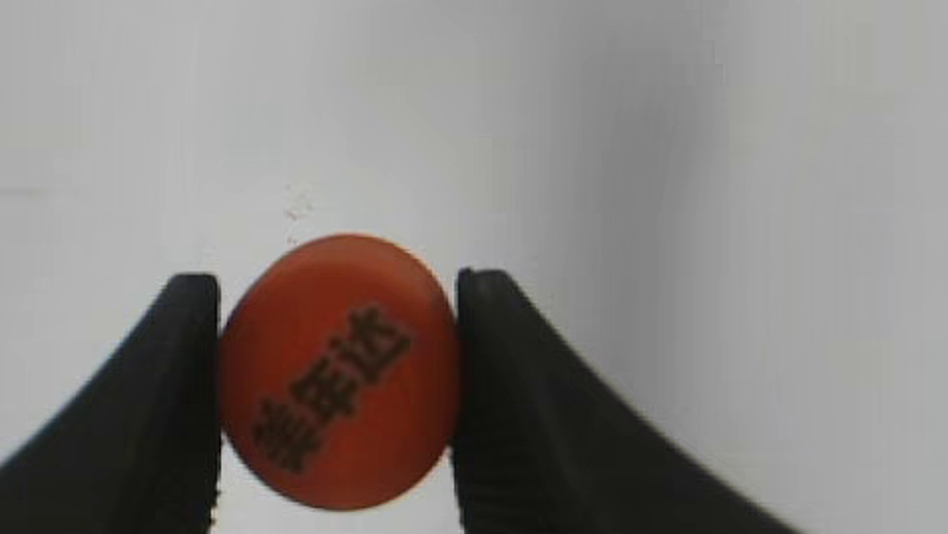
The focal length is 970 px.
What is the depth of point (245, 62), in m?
0.31
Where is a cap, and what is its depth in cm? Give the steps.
Location: (341, 371)
Endpoints: (338, 234), (338, 511)
Size in pixels = 511 - 234 = 277 px
Real size: about 3.1 cm
Depth = focal length * real size / size in pixels = 970 * 3.1 / 277 = 10.9 cm
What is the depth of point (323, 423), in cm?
10.8
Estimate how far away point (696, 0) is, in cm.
30.2
